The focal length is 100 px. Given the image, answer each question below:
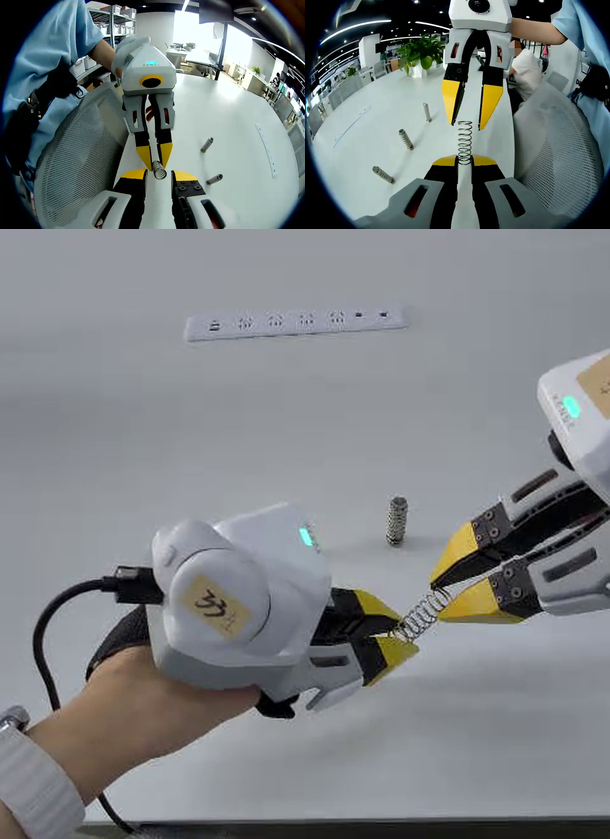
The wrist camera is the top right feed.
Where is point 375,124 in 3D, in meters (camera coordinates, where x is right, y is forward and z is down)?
(-0.296, 0.252, 0.044)

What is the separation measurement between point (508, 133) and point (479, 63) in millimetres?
1061

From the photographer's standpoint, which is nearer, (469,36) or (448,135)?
(469,36)

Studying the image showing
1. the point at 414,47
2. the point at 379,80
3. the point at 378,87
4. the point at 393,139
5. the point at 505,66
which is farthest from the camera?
the point at 379,80

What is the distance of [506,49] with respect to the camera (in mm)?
95

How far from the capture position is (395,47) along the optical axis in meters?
4.02

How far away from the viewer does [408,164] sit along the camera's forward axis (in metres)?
0.17

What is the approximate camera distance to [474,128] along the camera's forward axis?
262mm

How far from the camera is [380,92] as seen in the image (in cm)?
46.7

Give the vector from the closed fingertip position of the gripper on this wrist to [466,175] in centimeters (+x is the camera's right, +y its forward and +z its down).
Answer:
(0.4, 4.6, 6.0)

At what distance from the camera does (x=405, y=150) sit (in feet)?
0.64

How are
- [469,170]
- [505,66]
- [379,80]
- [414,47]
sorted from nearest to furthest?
[505,66] → [469,170] → [414,47] → [379,80]

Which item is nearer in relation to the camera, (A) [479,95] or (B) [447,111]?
(B) [447,111]

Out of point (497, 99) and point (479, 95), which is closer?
point (497, 99)

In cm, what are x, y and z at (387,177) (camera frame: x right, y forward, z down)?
(-13.6, 11.5, 12.0)

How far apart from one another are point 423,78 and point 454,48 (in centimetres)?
55.3

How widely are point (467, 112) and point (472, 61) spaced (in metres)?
1.09

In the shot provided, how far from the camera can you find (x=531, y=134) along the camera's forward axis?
20.3 cm

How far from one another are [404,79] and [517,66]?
84.7 centimetres

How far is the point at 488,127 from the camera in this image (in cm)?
26.5

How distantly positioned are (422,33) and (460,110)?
6715 millimetres

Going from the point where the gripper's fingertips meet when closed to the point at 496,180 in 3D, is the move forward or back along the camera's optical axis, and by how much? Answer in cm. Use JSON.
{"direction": "back", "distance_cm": 5.8}

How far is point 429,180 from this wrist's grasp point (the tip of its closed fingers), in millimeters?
66

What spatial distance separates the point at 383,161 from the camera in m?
0.16

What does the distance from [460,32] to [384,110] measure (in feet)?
1.26

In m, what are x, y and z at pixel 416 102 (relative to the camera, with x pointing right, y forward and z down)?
(-0.173, 0.361, -0.033)

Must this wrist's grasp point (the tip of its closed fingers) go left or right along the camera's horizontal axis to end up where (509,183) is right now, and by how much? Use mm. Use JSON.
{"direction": "right", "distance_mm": 28}
